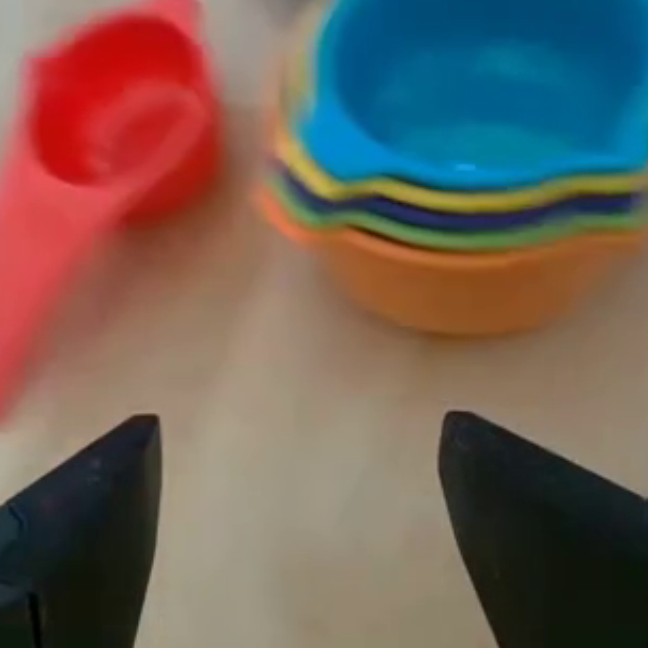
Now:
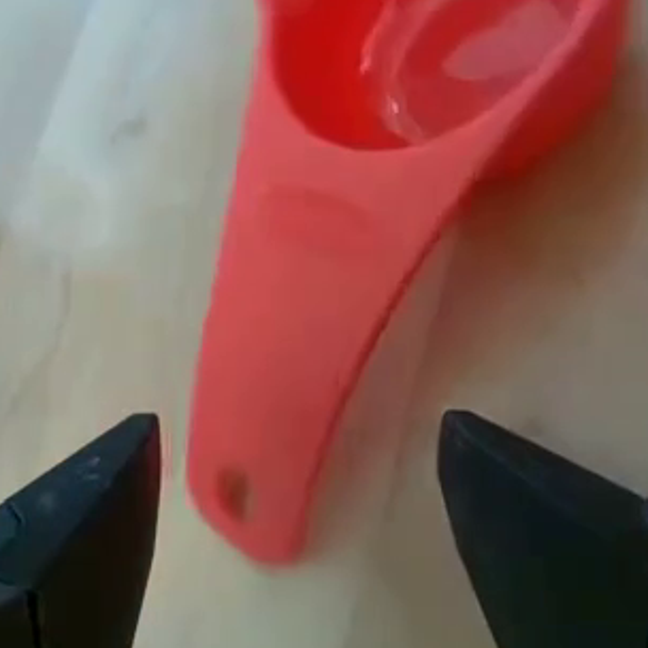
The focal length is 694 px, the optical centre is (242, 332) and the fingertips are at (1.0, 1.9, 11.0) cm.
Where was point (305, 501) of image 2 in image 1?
[1, 386]
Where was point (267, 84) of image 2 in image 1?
[23, 132]
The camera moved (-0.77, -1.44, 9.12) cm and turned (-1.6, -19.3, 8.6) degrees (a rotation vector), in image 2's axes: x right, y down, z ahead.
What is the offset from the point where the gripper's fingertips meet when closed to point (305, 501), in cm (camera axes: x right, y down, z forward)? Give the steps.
Match in image 1: (1, 386)
Lens distortion: small
Corrected for the turn = (1, 386) rotated by (1.6, 19.3, -8.6) degrees = (252, 380)
Disparity in y = 380 − 501 = -121 px
Pixels from centre = 380 − 332 = 48 px
Depth = (focal length × move down − pixels from centre × move ahead) ÷ disparity = (694 × (-1.44) − 48 × 9.12) ÷ (-121) = (-999.36 − 437.76) ÷ (-121) = -1437.12 ÷ (-121) = 11.9 cm
Right of the camera = (x − centre x) × depth ÷ focal length = (305 − 242) × 11.9 ÷ 694 = 1.1 cm
Down from the camera = (y − centre y) × depth ÷ focal length = (501 − 332) × 11.9 ÷ 694 = 2.9 cm
Offset = (right, down, depth) − fingertips = (1.1, 2.9, 11.9) − (1.0, 1.9, 11.0) = (0.1, 1.0, 0.9) cm
Between the fingers? maybe
